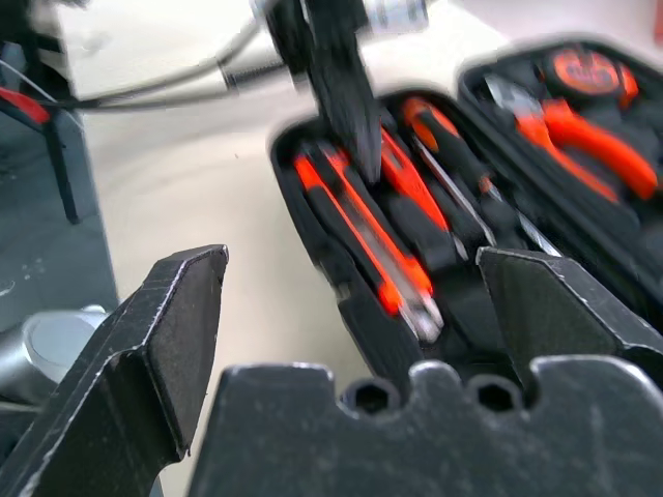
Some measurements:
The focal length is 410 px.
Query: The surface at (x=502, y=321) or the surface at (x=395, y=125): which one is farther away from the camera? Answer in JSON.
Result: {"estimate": "surface at (x=395, y=125)"}
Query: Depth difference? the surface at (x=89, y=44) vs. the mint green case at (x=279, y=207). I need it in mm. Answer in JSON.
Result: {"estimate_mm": null}
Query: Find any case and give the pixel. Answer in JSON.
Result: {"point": [311, 249]}
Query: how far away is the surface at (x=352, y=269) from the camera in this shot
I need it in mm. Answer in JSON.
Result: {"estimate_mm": 214}
